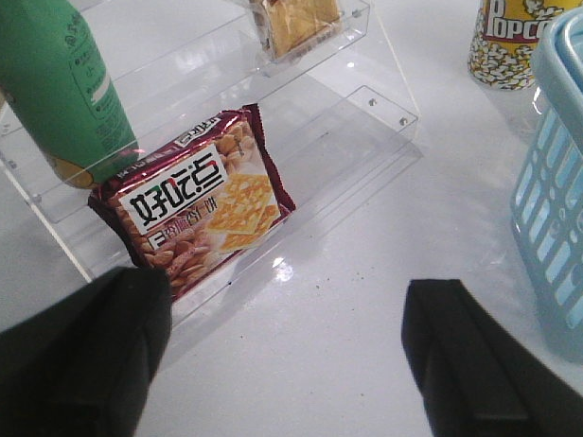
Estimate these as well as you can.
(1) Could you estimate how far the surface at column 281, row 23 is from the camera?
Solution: ~39.8 centimeters
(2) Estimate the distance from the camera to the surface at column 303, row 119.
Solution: ~53.9 centimeters
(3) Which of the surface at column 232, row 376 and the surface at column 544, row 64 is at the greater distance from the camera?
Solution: the surface at column 232, row 376
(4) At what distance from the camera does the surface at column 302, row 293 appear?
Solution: ~41.0 centimeters
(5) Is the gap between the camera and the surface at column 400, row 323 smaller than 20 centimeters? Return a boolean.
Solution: false
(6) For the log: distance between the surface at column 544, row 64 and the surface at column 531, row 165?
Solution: ~10.4 centimeters
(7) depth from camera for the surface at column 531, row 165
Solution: ~37.9 centimeters
